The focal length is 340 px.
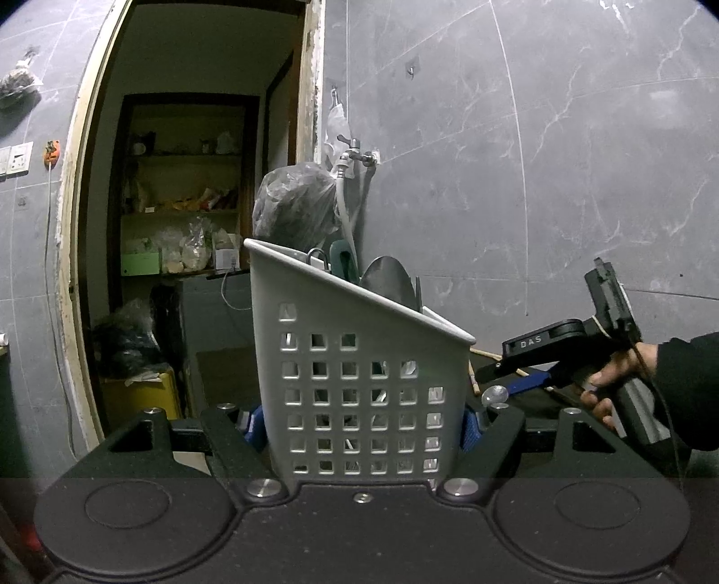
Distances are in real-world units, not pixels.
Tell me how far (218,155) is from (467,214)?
1859mm

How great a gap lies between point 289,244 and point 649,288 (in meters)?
0.760

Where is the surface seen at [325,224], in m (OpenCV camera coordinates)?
(-0.098, -0.224, 0.845)

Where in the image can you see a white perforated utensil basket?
(360, 360)

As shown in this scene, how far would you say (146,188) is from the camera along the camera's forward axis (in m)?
1.676

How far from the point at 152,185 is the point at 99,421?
1569 millimetres

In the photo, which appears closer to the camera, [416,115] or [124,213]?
[416,115]

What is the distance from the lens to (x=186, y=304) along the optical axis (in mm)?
1131

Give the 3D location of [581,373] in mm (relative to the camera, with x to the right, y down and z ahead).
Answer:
(230, 66, 297)

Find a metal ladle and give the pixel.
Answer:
(388, 279)

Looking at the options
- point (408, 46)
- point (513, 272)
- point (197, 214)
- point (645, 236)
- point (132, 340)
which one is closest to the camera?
point (645, 236)

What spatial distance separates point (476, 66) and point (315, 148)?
1.882 feet

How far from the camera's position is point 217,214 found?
1.942 m

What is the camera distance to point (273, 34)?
161.7 cm

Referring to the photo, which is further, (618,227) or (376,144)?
(376,144)

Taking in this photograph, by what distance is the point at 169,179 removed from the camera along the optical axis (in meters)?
1.752

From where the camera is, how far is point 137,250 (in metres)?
1.711

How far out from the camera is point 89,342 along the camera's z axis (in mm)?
748

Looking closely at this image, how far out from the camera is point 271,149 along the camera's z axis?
1.776 meters
